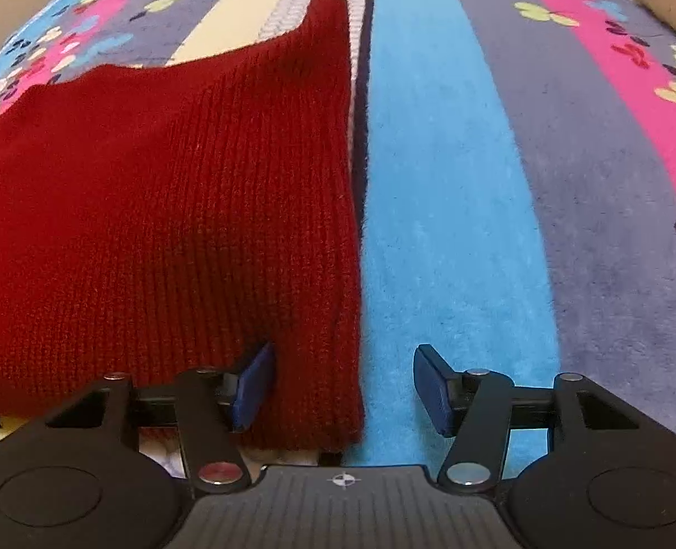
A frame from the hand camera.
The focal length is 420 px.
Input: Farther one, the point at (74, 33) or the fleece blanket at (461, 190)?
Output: The point at (74, 33)
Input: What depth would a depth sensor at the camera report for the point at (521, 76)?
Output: Approximately 30.5cm
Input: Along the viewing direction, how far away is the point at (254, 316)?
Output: Approximately 14.5cm
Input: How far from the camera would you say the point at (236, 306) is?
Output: Approximately 14.8cm
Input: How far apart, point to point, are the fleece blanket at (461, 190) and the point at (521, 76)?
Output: Approximately 15.8cm
